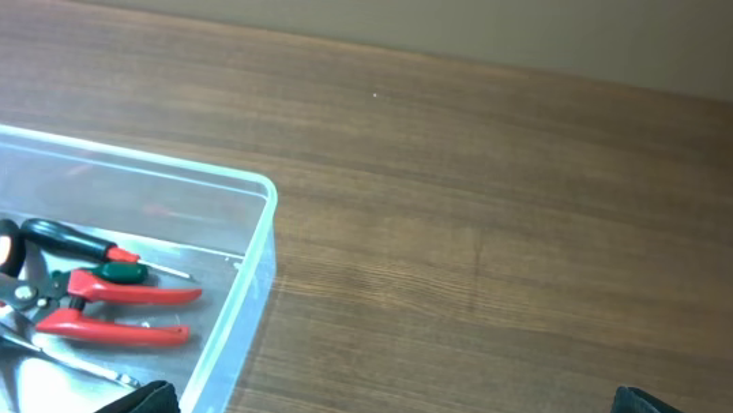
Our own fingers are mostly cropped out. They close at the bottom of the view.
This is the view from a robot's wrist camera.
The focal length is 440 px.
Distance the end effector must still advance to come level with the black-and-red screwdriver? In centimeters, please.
24.6 centimeters
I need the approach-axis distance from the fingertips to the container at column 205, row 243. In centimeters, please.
28.0 centimeters
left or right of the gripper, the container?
left
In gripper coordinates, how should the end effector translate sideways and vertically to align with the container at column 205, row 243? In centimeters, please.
left: 16.8 centimeters; down: 8.9 centimeters
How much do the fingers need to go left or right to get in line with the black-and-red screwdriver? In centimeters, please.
left: 27.3 centimeters
